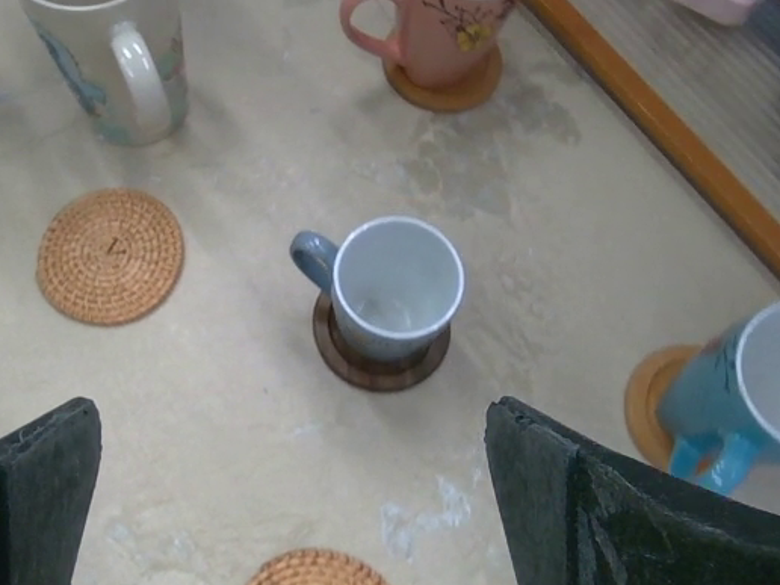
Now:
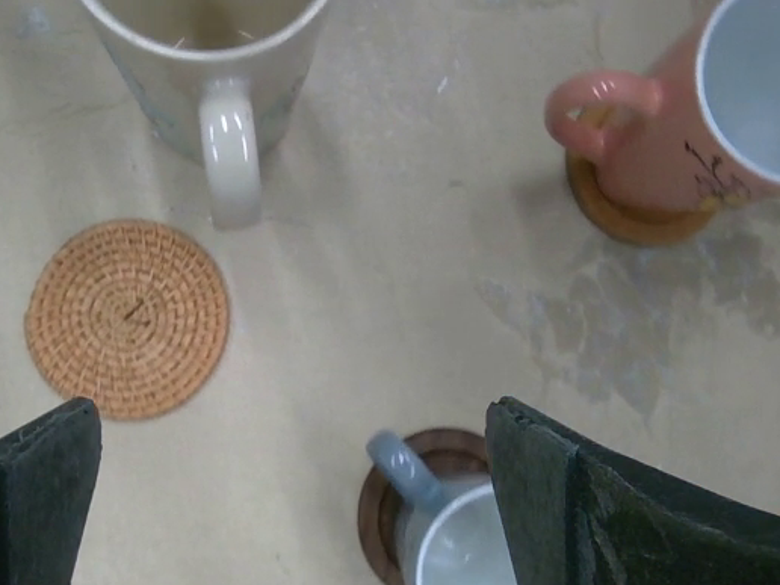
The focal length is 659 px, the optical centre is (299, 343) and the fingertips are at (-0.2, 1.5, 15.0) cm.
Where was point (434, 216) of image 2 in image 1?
[307, 134]
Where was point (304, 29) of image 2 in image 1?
out of view
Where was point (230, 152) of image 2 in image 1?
[138, 69]
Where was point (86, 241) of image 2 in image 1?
[69, 211]
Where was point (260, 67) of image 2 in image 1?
[140, 12]
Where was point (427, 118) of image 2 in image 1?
[281, 76]
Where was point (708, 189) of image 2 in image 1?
[453, 27]
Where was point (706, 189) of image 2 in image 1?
[452, 28]
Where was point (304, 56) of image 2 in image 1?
[172, 19]
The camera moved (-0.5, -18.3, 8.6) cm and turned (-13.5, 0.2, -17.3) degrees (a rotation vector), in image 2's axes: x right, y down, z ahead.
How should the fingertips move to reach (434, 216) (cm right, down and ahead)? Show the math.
Same point in image 1: (307, 134)
Lens distortion: small
With the camera's turn undone = (307, 134) rotated by (13.5, -0.2, 17.3) degrees = (399, -38)
Disparity in y = -38 - 216 = -254 px
Pixels from centre = -38 - 343 = -381 px
Depth = (focal length * move down - pixels from centre * move ahead) / disparity = (659 * (-18.3) - (-381) * 8.6) / (-254) = (-12059.7 - (-3276.6)) / (-254) = -8783.1 / (-254) = 34.6 cm
Right of the camera = (x - centre x) * depth / focal length = (434 - 299) * 34.6 / 659 = 7.1 cm
Down from the camera = (y - centre y) * depth / focal length = (216 - 343) * 34.6 / 659 = -6.7 cm
From the fingertips = (right, down, depth) - fingertips = (7.1, -6.7, 34.6) - (-0.2, 1.5, 15.0) = (7.3, -8.2, 19.6) cm
Between the fingers? no
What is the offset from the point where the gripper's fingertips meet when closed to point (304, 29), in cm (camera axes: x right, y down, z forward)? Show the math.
Same point in image 1: out of view, so can't triangulate
Estimated depth ≈ 20.6 cm
Right of the camera = (x - centre x) * depth / focal length = (304 - 299) * 20.6 / 659 = 0.2 cm
Down from the camera = (y - centre y) * depth / focal length = (29 - 343) * 20.6 / 659 = -9.8 cm
From the fingertips = (right, down, depth) - fingertips = (0.2, -9.8, 20.6) - (-0.2, 1.5, 15.0) = (0.4, -11.3, 5.6) cm
Between the fingers? no
